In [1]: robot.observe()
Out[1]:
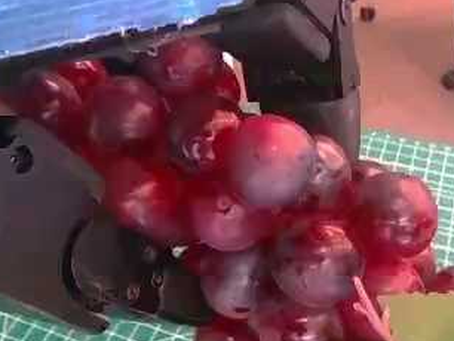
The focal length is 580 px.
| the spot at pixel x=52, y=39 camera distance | 6 centimetres |
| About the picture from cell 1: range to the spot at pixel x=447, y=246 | 33 centimetres |
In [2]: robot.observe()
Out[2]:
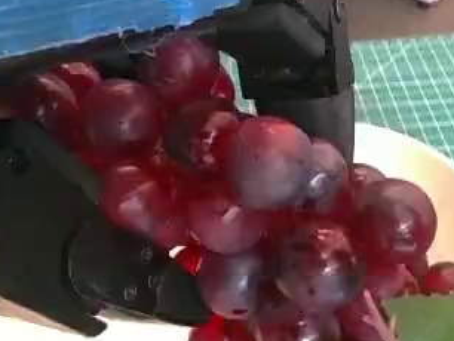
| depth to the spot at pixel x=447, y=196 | 26 centimetres |
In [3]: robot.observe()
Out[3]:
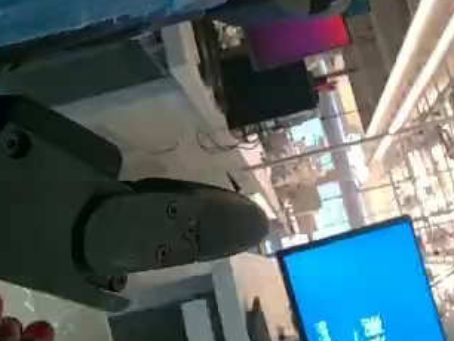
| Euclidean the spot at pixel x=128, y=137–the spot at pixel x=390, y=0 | 399 centimetres |
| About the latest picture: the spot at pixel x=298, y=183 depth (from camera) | 539 centimetres |
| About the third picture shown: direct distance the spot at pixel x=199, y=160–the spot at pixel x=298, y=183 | 283 centimetres |
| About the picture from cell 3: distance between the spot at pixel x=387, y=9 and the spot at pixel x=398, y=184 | 166 centimetres |
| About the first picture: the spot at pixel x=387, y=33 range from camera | 210 centimetres |
